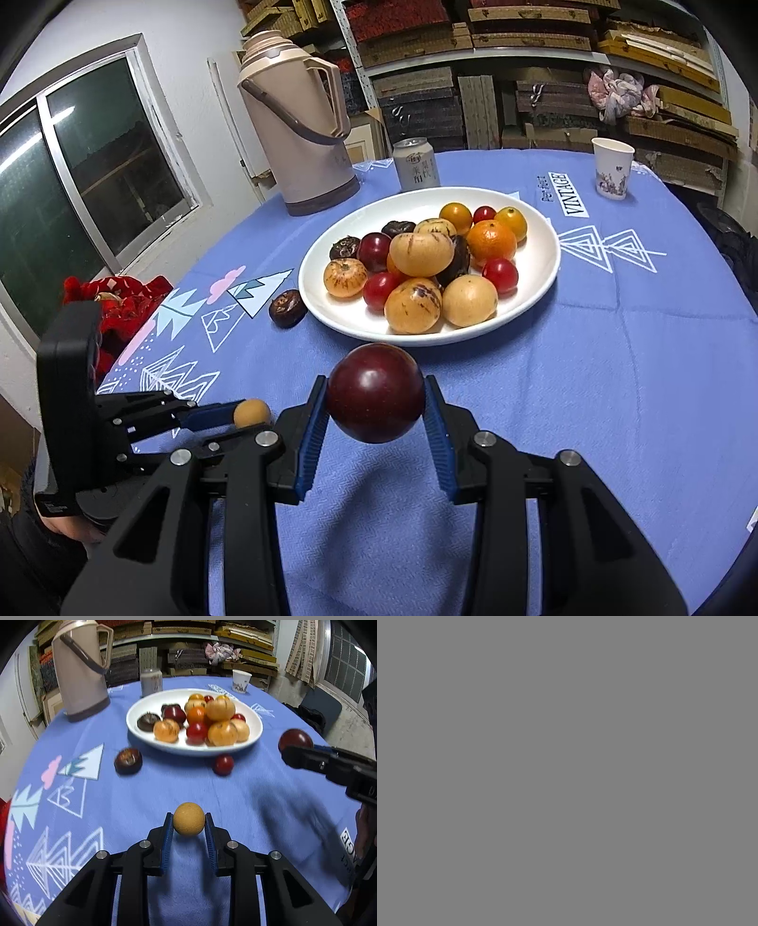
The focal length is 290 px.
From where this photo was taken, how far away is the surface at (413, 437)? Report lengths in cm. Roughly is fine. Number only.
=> 17
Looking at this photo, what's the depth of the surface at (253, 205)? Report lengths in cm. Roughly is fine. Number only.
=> 147
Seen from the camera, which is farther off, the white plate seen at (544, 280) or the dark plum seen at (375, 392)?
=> white plate
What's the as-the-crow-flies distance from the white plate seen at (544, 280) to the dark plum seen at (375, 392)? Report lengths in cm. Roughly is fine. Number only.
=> 17
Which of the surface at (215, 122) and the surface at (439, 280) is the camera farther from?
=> surface at (215, 122)
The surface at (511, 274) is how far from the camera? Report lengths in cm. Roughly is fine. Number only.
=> 21
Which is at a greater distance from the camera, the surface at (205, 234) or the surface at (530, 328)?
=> surface at (205, 234)
